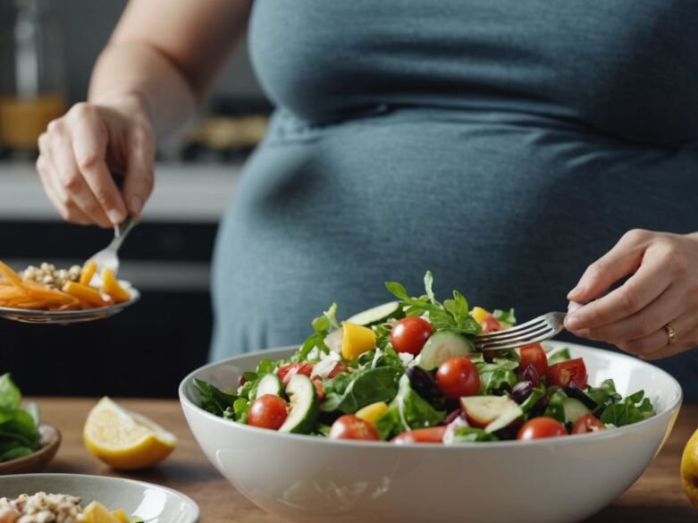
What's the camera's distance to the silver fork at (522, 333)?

102.6 centimeters

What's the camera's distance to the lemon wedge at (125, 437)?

112.8 centimeters

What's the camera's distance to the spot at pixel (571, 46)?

129.5 centimeters

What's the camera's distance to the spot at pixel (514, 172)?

130.4 centimeters

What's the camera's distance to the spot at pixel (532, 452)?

90.8 centimeters

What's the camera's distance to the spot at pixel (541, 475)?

91.7 centimeters

